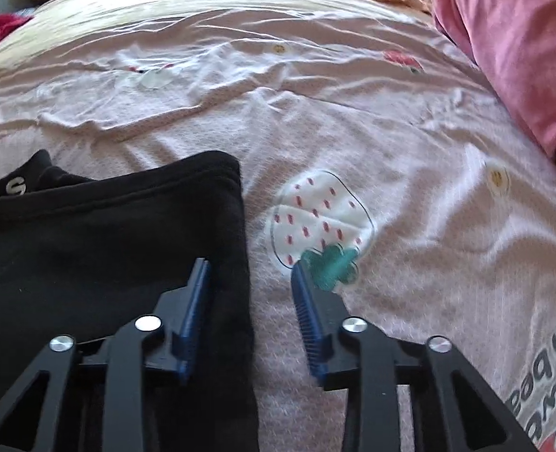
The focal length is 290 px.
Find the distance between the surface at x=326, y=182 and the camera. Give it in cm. 17.5
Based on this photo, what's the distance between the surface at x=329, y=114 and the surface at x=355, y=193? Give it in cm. 8.1
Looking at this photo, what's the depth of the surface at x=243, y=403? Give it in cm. 9.8
